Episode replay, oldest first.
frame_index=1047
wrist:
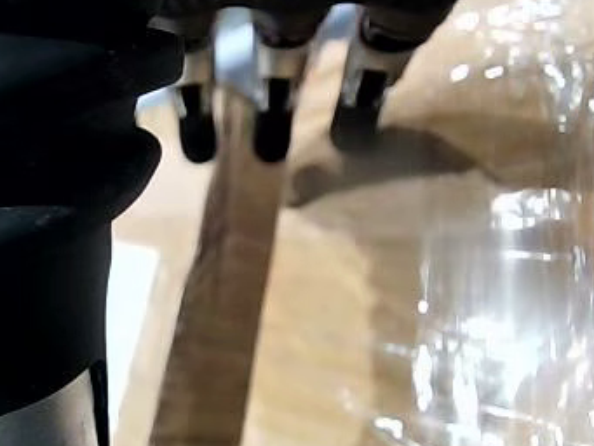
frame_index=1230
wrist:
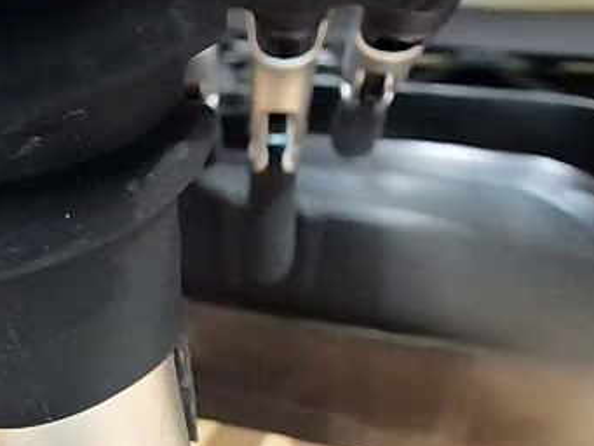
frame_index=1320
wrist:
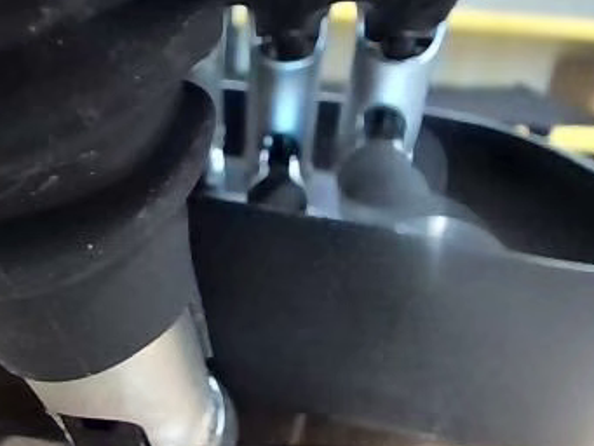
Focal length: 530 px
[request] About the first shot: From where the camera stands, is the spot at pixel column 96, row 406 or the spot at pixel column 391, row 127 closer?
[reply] the spot at pixel column 96, row 406
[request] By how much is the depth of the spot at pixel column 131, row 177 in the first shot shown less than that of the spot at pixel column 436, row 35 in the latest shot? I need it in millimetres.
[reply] 62 millimetres
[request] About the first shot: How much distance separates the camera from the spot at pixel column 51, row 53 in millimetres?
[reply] about 43 millimetres
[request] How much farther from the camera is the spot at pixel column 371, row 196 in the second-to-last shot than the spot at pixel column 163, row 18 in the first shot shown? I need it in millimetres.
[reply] 82 millimetres
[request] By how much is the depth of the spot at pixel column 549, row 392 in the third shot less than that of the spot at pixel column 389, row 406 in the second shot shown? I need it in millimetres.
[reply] 41 millimetres
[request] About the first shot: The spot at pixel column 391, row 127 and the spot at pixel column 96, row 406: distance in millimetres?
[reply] about 126 millimetres
